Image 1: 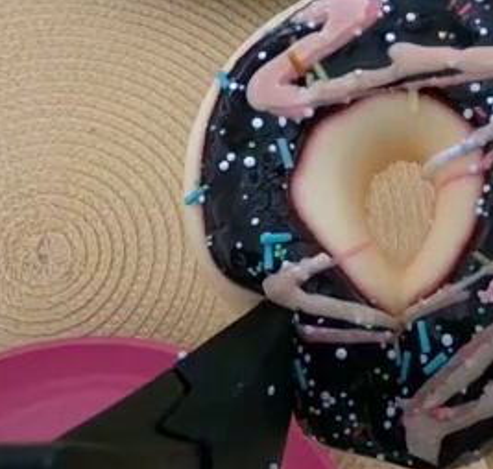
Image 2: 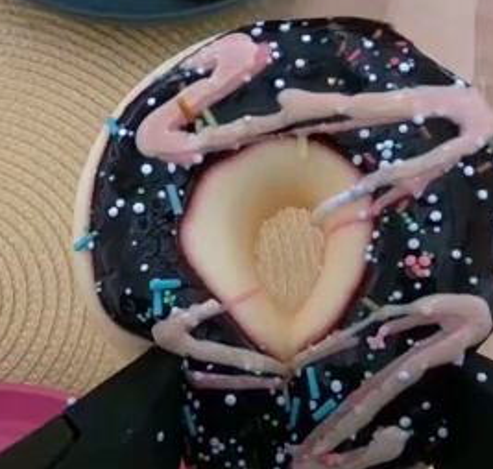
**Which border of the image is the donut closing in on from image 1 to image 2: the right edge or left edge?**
left edge

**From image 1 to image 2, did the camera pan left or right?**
right

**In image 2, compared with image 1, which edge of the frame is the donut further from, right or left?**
right

